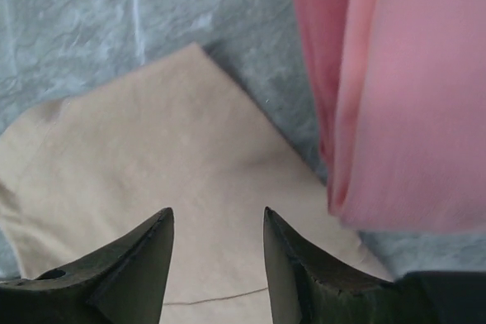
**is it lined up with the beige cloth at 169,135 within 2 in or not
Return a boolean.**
true

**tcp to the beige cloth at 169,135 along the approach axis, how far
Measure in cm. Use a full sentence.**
Along the gripper's pointing direction, the beige cloth at 169,135 lies ahead of the fingertips by 5.1 cm.

